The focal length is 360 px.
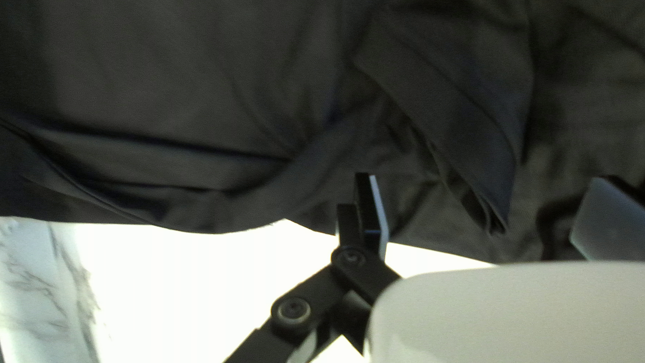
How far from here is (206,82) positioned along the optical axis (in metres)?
0.28

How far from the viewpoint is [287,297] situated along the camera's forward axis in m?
0.09

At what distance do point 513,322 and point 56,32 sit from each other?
0.41m

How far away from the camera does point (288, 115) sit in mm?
257

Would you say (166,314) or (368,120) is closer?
(368,120)

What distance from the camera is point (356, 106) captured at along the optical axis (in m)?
0.23

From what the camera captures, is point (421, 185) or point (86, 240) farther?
point (86, 240)

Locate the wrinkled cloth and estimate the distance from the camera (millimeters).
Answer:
(168,101), 295 millimeters

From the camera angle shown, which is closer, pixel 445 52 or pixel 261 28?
pixel 445 52

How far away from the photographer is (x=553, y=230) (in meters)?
0.21

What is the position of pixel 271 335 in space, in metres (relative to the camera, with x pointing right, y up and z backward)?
(-0.013, -0.036, -0.089)

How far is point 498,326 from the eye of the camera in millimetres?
65

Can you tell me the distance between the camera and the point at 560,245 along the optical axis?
0.21 m

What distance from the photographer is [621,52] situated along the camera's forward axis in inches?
6.57

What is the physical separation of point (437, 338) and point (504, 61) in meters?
0.17

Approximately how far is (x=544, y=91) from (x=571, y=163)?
0.128ft

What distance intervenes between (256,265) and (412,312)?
25.0cm

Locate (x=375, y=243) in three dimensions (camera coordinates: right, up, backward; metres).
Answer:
(0.015, -0.016, -0.108)
